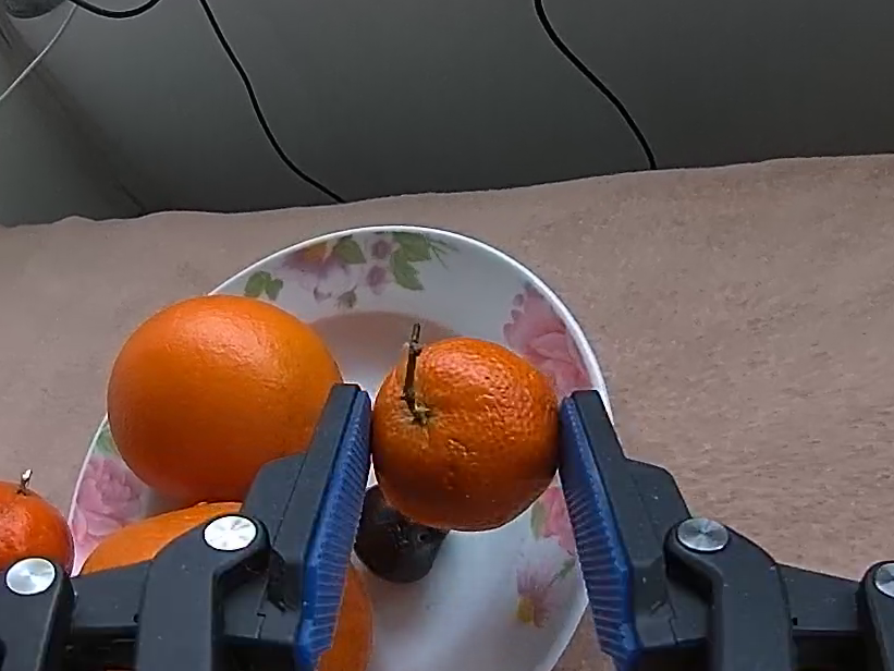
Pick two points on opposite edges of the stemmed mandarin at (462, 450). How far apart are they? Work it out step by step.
Physical size ≈ 3.6 cm
Edges: (453, 532), (476, 339)
Size in pixels = √((476 − 453)² + (532 − 339)²) = 194 px
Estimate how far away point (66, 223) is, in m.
0.404
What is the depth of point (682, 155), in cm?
38.9
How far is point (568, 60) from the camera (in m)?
0.361
